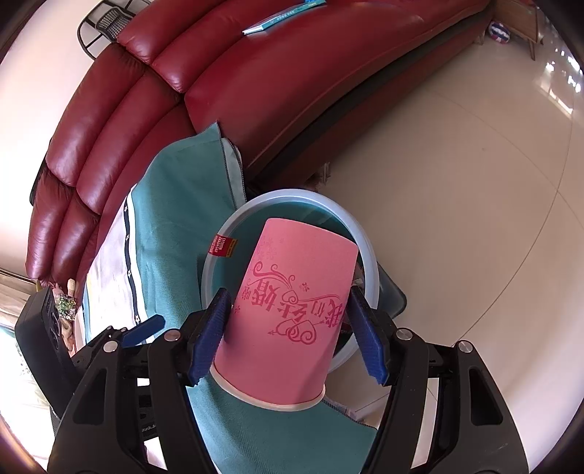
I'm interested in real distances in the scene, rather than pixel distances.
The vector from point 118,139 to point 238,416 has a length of one hundred four centimetres.
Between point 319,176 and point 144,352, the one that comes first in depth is point 144,352.
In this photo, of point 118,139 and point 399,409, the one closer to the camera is point 399,409.
